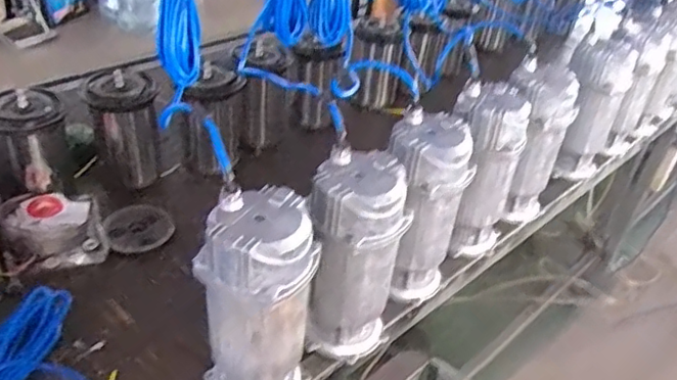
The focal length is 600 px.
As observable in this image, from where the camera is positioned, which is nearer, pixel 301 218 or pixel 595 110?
pixel 301 218

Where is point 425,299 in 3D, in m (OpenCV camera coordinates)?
(0.148, 0.186, 1.018)

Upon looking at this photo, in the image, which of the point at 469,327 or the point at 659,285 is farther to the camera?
the point at 659,285

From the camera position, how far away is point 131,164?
121.8 cm

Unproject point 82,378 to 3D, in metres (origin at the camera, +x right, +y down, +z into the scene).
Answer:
(-0.353, 0.260, 0.828)

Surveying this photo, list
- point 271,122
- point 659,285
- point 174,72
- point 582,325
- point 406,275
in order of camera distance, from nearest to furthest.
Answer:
point 174,72, point 406,275, point 271,122, point 582,325, point 659,285

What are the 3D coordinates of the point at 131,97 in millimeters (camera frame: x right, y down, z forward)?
(-385, -172, 1118)

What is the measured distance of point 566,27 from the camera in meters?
2.058

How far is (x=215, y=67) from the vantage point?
124.0 cm

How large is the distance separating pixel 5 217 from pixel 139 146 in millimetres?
272

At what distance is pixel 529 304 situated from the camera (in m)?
1.972

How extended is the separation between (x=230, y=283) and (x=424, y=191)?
0.330 meters

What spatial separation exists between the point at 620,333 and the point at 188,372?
173.7cm

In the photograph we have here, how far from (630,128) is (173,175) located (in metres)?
1.105

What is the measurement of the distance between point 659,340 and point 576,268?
0.365m

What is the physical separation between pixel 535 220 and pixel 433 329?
941 millimetres

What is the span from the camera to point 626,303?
2199 millimetres

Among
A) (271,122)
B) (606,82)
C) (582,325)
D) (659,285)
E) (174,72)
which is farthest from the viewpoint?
(659,285)

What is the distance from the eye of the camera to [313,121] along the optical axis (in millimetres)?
1478

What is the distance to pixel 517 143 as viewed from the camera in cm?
100.0

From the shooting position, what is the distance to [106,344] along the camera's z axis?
35.31 inches

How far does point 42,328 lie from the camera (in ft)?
2.820

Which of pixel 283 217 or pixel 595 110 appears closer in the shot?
pixel 283 217
